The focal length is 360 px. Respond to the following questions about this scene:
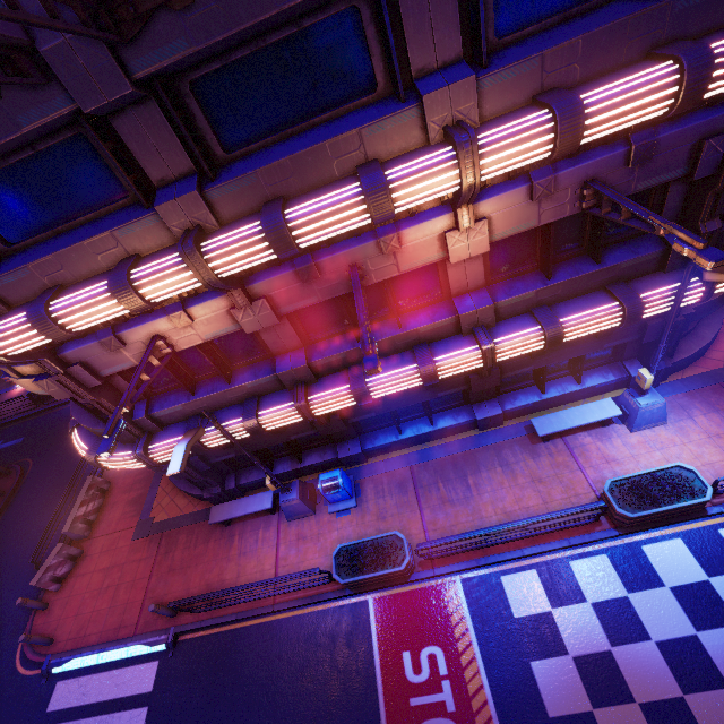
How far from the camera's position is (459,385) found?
11.1 metres

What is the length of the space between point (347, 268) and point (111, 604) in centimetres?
1438

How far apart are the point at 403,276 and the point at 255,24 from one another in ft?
17.6

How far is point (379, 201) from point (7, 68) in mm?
5510

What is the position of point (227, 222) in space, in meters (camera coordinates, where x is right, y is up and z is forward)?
(-2.59, 2.70, 6.99)

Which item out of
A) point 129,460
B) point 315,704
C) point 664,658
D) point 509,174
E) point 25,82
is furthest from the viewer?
point 129,460

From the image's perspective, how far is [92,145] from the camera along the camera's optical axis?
256 inches

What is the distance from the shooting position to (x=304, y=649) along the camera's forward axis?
400 inches

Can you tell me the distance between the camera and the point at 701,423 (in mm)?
10672

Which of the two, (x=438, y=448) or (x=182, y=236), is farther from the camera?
(x=438, y=448)

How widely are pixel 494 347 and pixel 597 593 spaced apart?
6.64m

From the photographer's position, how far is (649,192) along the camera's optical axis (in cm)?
825

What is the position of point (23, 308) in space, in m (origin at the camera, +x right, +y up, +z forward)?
(-6.97, 1.11, 7.45)

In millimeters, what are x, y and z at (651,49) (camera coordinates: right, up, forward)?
(4657, 5039, 5832)

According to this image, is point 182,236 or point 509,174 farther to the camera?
point 509,174

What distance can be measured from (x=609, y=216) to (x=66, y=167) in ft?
33.3

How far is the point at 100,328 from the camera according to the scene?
330 inches

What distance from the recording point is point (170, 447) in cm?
1034

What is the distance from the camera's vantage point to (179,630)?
11.4 metres

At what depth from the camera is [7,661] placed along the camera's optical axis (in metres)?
12.7

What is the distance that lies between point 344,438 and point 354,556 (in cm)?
387

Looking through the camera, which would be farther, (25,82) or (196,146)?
(196,146)

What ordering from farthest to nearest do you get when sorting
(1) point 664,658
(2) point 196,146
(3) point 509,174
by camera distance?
(1) point 664,658 → (3) point 509,174 → (2) point 196,146
